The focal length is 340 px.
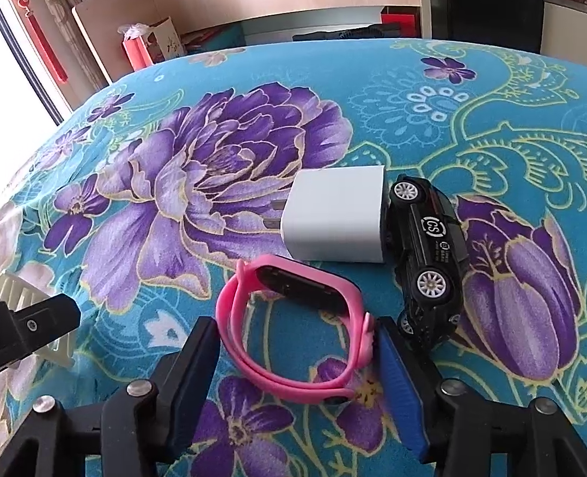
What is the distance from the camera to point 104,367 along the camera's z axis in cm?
13.5

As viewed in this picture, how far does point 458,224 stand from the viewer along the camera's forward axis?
0.122 metres

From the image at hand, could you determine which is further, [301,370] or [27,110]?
[27,110]

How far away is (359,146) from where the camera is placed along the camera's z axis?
0.191m

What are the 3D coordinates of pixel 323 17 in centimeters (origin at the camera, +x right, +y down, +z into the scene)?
(13.7, -101.1, 128.4)

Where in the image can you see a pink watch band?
(294,327)

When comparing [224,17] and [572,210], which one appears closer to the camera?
[572,210]

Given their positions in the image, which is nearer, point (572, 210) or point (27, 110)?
point (572, 210)

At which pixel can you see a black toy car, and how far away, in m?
(427, 256), 0.109 m

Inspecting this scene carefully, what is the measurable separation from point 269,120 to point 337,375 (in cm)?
18.0

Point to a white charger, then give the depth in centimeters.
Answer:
(337, 215), 13.2 centimeters

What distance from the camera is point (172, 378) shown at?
80 millimetres

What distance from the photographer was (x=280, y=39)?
1.444 metres

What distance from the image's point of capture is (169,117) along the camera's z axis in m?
0.271

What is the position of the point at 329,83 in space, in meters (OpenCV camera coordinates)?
(0.028, -0.123, 0.244)

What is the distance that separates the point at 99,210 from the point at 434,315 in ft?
0.727

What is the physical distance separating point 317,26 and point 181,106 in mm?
1380

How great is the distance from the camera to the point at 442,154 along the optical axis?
0.571 ft

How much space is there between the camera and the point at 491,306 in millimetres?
120

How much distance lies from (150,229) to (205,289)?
63 millimetres
